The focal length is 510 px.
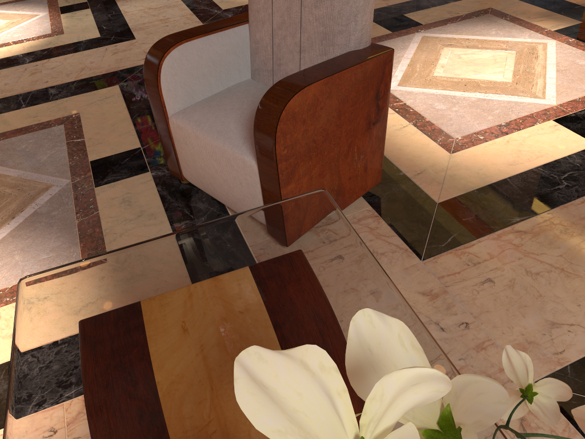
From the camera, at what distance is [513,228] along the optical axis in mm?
1786

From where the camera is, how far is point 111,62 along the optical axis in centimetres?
335

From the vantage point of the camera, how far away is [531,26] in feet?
10.5

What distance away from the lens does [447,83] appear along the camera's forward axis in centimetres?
269

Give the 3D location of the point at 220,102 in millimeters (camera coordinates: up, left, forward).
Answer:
(366, 272, 1906)

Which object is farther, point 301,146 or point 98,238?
point 98,238

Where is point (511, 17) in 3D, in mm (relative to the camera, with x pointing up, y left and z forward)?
(1203, -1447, 3352)

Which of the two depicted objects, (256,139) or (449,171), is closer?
(256,139)

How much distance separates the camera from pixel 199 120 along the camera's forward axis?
1.84 metres

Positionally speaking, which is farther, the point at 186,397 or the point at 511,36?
the point at 511,36

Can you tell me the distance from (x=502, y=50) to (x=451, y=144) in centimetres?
109

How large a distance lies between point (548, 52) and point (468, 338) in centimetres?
212

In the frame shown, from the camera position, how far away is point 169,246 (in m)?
1.14

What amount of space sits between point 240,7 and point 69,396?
12.0 feet

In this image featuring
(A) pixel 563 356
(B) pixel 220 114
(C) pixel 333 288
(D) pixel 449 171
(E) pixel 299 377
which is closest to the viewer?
(E) pixel 299 377

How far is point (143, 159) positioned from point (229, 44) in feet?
2.38

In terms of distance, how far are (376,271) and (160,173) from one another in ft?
4.83

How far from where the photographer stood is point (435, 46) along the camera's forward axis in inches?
122

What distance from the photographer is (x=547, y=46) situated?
2954 millimetres

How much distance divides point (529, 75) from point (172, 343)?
2.48 metres

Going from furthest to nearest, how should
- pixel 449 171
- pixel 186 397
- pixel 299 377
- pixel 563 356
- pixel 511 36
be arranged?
pixel 511 36 → pixel 449 171 → pixel 563 356 → pixel 186 397 → pixel 299 377

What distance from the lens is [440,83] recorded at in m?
2.70

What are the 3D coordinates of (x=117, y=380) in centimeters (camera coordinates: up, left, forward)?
(-31, 30, 87)
